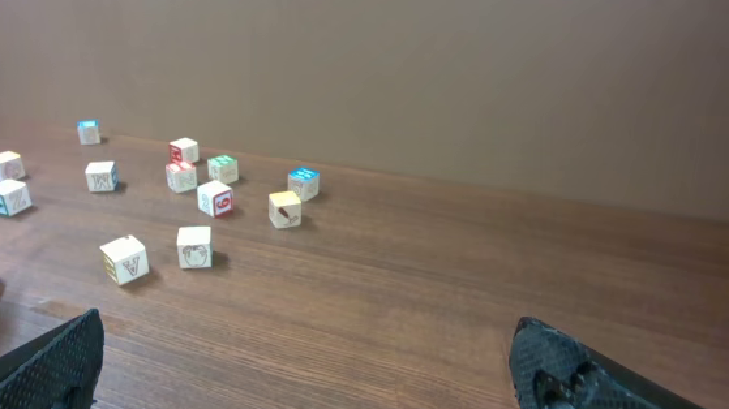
Swinging the camera left or right would put the cream cube at pixel x=124, y=250 farther from the centre of view. Which is it?
Right
Is the cream cube at pixel x=124, y=250 closer to the image's left edge than to its right edge?
Yes
